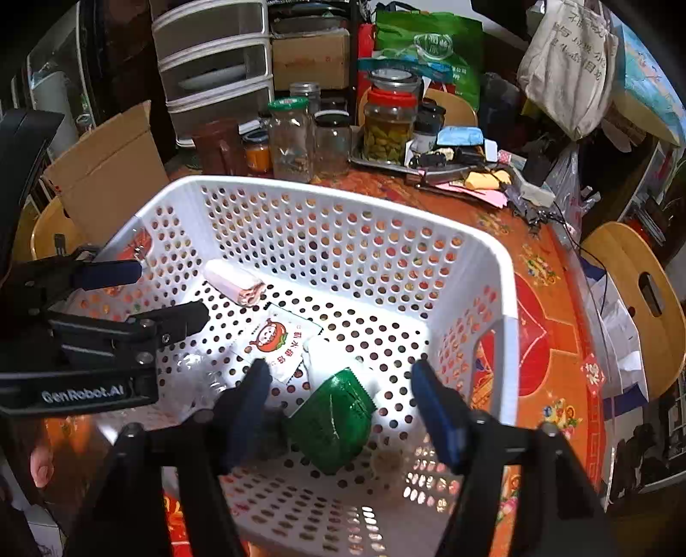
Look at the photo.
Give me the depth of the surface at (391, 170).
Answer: 0.426 m
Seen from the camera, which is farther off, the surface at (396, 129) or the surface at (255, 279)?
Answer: The surface at (396, 129)
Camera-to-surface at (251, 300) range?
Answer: 0.258 m
